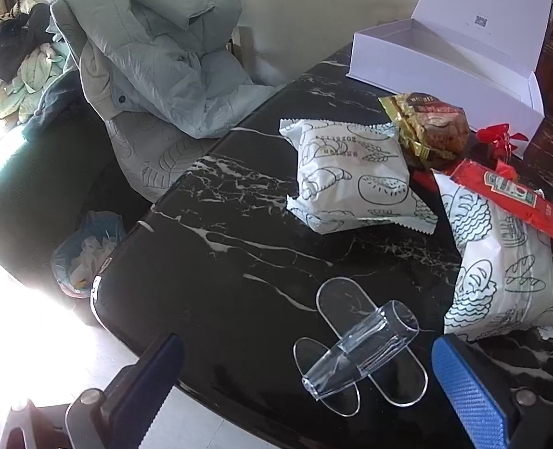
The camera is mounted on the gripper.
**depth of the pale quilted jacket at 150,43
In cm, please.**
About 52 cm.

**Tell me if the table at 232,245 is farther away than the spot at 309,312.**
Yes.

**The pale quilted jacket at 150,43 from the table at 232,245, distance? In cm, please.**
Estimated: 60 cm.

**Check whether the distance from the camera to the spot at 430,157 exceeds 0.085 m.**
Yes.

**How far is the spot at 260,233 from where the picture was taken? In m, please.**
Depth: 0.18 m.

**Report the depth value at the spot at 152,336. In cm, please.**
I'd estimate 15 cm.

